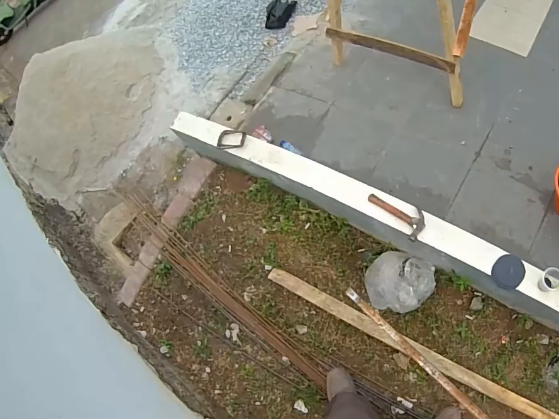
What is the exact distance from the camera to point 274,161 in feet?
4.722

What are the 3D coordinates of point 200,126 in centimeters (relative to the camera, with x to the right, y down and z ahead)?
(-35.9, -36.9, 167.9)

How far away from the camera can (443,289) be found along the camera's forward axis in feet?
4.475

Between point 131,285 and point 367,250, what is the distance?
3.672 ft

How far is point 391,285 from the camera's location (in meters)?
1.277

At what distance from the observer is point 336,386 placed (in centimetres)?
123.9

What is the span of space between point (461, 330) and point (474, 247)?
398 mm

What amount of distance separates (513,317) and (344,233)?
75.3 centimetres

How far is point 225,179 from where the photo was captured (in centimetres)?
180.2

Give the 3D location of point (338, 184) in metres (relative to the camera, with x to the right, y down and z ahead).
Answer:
(0.207, -0.091, 1.368)

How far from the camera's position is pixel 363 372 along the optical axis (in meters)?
1.346

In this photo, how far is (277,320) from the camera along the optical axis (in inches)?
58.86

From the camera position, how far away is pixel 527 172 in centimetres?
151.0

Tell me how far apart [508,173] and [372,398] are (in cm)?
114.8

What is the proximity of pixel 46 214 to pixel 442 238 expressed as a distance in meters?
2.263

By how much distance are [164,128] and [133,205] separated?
0.520 meters

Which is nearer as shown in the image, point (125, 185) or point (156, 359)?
point (156, 359)

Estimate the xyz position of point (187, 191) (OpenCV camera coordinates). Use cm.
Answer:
(-45.0, -9.6, 186.4)

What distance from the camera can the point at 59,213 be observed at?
221.0 cm
